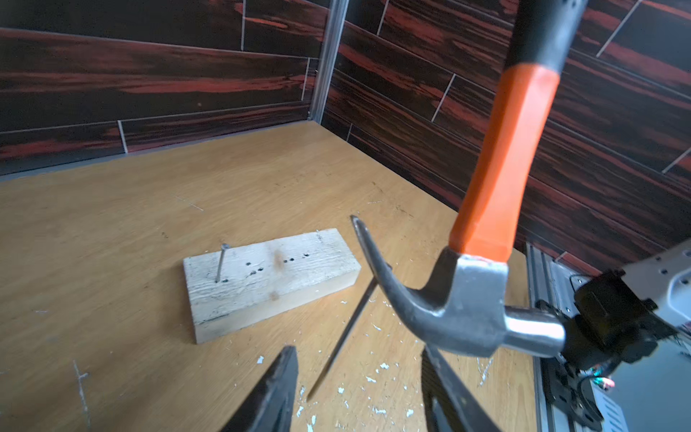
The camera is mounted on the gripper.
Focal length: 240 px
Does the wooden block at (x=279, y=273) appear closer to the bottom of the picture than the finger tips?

No.

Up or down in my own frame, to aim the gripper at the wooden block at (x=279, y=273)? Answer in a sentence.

It's down in the gripper's frame.

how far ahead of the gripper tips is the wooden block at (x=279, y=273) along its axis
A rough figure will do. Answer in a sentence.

That'd be 17 cm.

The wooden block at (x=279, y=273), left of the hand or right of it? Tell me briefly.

My answer: left.

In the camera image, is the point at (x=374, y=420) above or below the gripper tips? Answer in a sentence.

The point at (x=374, y=420) appears below the gripper tips in the camera image.

